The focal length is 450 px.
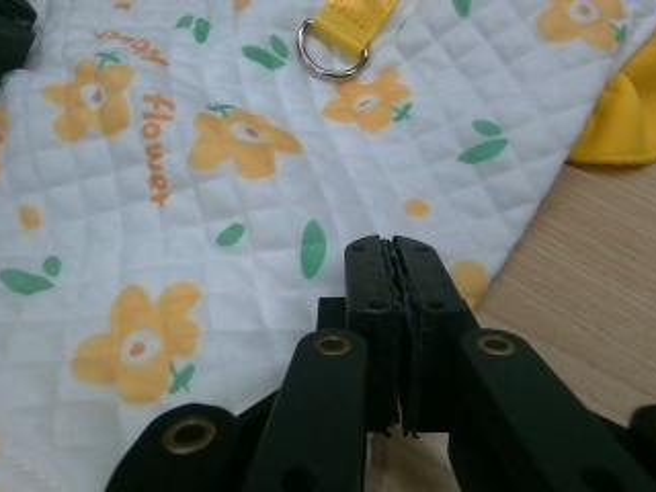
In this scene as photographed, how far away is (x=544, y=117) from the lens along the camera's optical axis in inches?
4.74

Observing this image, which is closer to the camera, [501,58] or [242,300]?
[242,300]

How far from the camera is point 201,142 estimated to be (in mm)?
122

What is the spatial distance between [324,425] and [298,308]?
0.05 meters

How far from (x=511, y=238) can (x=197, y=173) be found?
86 mm

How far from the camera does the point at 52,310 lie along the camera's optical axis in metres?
0.11

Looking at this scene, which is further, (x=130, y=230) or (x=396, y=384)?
(x=130, y=230)

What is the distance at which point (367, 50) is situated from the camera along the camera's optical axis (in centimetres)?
14.8

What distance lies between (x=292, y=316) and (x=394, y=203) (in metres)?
0.04

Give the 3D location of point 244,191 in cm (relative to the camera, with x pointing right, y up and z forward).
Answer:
(-2.2, 1.4, 11.8)

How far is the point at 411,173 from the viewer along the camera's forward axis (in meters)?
0.13

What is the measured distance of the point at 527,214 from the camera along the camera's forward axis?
119 millimetres

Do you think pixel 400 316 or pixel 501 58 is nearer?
pixel 400 316

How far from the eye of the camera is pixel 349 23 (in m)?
0.15

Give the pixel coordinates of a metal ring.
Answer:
(331, 56)

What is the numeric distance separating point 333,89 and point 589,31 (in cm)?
7.7

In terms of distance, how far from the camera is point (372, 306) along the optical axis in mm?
77

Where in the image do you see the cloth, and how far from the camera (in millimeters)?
(171, 206), 119 millimeters

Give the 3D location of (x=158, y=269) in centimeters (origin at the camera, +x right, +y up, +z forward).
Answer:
(-4.2, -0.6, 11.2)
